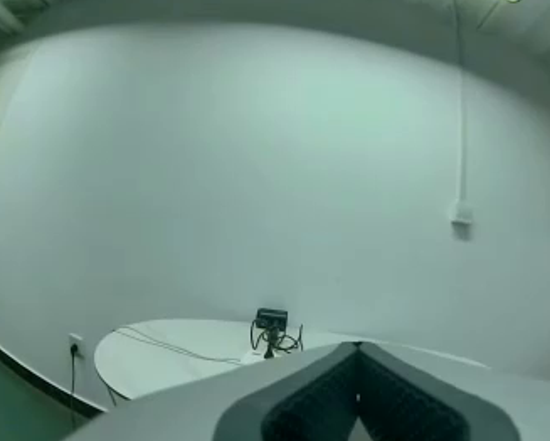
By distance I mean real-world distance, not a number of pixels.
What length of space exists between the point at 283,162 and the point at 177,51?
879mm

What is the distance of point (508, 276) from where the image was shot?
0.834 metres

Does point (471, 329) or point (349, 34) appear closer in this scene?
point (471, 329)

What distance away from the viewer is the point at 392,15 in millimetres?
1076

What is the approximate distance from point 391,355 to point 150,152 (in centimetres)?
130.4

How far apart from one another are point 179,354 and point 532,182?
1.651 m

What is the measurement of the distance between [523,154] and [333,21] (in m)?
1.252

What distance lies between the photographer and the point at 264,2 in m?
1.200

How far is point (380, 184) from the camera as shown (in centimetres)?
98.5

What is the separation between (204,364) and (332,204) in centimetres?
71.5

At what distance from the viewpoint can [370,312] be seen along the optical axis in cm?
93.7

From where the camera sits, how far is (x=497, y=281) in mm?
843

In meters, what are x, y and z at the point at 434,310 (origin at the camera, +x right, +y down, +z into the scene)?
(0.650, 0.394, 0.887)

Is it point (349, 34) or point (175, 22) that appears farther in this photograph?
point (175, 22)

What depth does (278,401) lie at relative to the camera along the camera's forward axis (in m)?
0.069

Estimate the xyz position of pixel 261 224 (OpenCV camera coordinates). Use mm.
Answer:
(-55, 17, 1048)

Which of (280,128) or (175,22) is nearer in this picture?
(280,128)

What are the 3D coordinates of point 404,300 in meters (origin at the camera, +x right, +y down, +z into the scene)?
(0.514, 0.338, 0.917)

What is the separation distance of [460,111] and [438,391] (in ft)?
4.467

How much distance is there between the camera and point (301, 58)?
3.653 feet

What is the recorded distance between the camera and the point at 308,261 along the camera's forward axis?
3.284 ft
